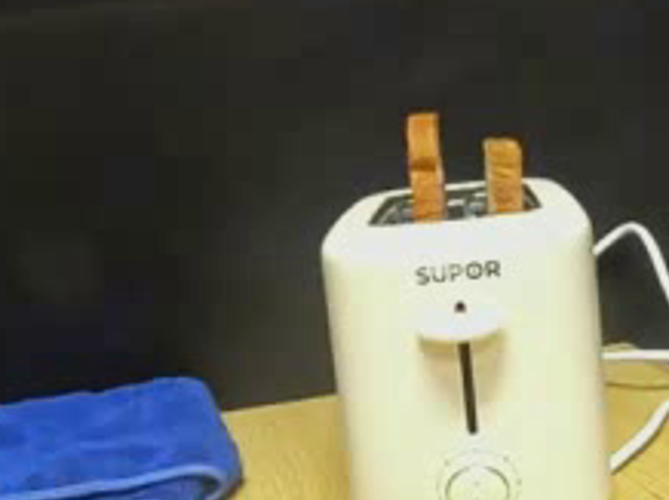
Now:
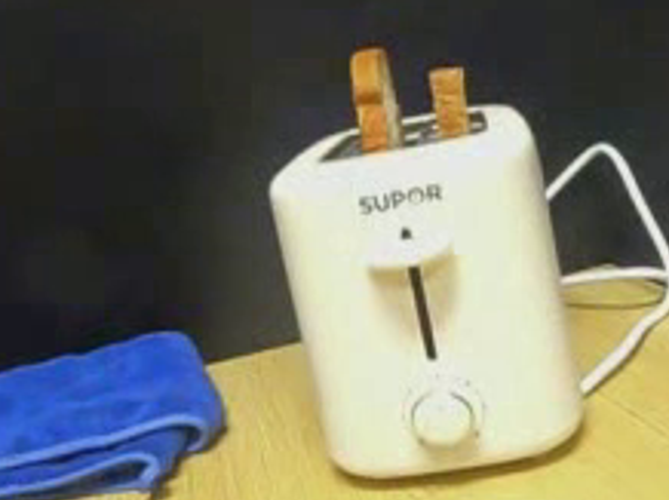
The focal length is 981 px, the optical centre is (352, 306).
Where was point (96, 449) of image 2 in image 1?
[112, 493]
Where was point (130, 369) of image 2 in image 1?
[147, 412]
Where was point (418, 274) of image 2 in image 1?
[468, 349]
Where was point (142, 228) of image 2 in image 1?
[166, 267]
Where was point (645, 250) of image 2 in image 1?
out of view
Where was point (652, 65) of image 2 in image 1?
out of view
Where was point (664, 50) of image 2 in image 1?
out of view
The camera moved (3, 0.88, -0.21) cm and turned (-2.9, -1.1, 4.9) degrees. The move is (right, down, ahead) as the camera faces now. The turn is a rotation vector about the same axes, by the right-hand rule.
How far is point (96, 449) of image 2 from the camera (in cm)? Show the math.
In image 1: (112, 493)
Lens distortion: too large to triangulate
Estimated depth ≈ 55.8 cm
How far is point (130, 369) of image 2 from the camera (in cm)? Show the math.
In image 1: (147, 412)
Lens distortion: too large to triangulate
Estimated depth ≈ 67.1 cm
